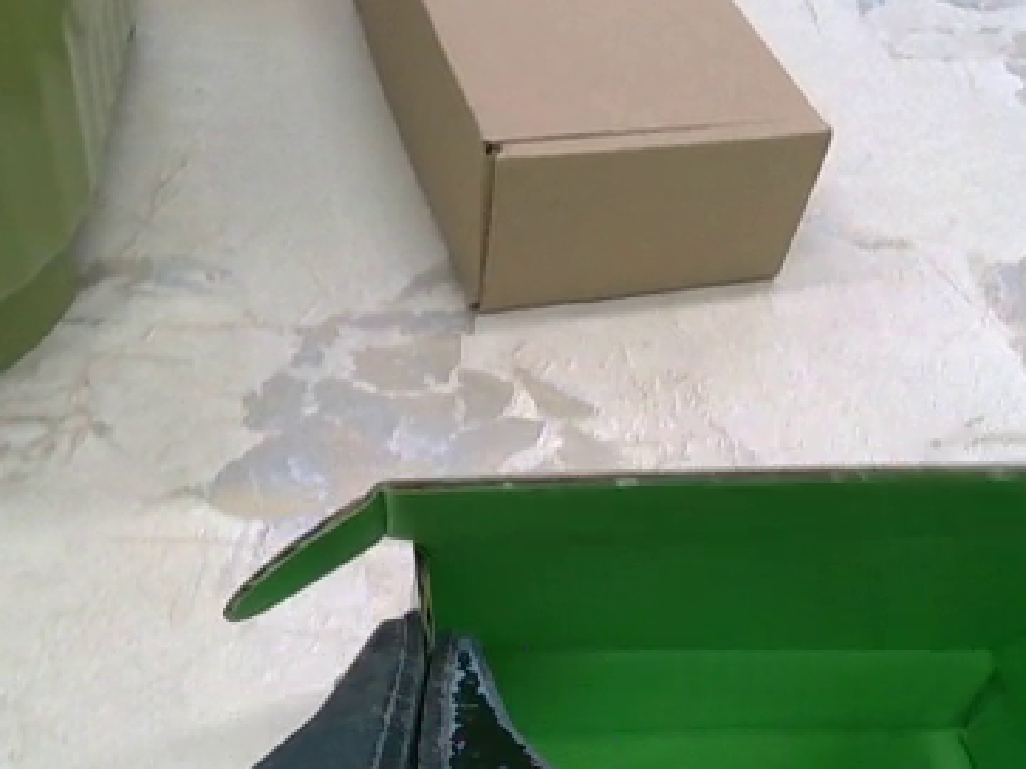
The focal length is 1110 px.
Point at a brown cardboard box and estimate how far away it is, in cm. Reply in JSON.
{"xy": [606, 134], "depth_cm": 27.0}
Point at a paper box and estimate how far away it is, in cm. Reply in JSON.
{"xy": [795, 677], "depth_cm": 21.3}
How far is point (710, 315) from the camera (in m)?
0.309
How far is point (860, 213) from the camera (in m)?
0.345
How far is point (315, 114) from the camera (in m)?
0.355
